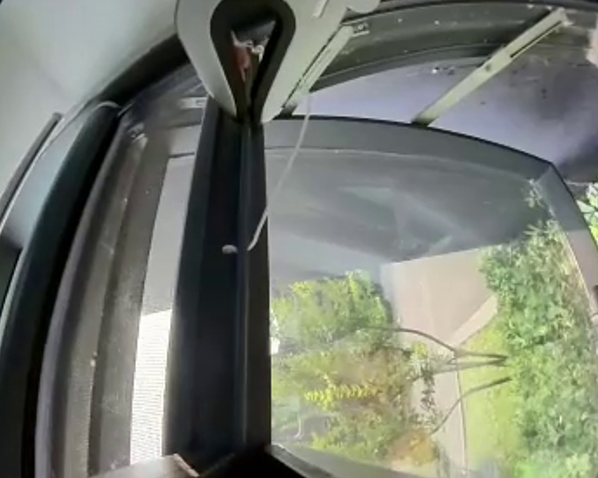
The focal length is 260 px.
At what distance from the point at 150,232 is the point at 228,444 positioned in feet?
1.000

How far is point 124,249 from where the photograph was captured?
0.886 feet

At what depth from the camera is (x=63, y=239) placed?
8.35 inches

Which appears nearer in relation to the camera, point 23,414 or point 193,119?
point 23,414

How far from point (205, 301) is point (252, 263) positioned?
1.17 inches

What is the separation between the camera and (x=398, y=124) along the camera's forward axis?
45.2cm

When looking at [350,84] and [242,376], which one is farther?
[350,84]

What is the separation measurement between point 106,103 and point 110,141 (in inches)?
4.17

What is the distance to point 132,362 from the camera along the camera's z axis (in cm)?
22.2

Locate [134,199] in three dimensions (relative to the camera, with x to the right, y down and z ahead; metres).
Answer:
(-0.210, -0.062, 0.312)

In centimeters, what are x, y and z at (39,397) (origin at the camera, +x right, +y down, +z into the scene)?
(-21.6, 11.8, 12.6)

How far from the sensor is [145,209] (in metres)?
0.323

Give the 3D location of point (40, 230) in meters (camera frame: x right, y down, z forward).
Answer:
(-0.262, -0.028, 0.203)

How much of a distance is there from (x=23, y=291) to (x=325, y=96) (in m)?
0.475

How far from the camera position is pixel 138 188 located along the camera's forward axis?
0.324m

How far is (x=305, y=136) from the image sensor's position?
44.4 centimetres

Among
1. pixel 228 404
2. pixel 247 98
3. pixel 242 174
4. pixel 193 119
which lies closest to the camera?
pixel 228 404

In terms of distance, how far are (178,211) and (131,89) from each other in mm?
223

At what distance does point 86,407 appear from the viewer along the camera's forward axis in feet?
0.507

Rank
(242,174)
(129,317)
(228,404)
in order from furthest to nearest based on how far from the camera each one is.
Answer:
(129,317) → (242,174) → (228,404)

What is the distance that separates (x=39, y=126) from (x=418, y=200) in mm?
691

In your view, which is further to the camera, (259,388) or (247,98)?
(247,98)

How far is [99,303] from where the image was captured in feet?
0.706
